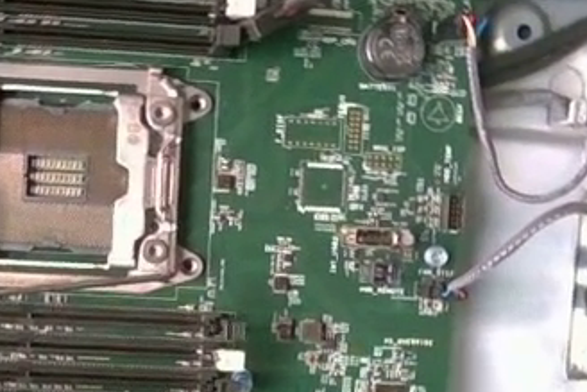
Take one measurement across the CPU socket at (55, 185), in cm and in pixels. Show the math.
Actual size ≈ 7.5 cm
Edges: (52, 284), (60, 64)
Apparent size = sqrt((60 - 52)^2 + (284 - 64)^2) = 220 px
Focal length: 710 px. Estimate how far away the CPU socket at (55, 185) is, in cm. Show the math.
Depth = focal length * actual size / apparent size = 710 * 7.5 / 220 = 24.2 cm
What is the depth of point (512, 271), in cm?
27.2
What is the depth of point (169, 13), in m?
0.24
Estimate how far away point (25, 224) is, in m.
0.24
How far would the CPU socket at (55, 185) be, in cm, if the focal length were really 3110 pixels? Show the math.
Depth = focal length * actual size / apparent size = 3110 * 7.5 / 220 = 106.0 cm
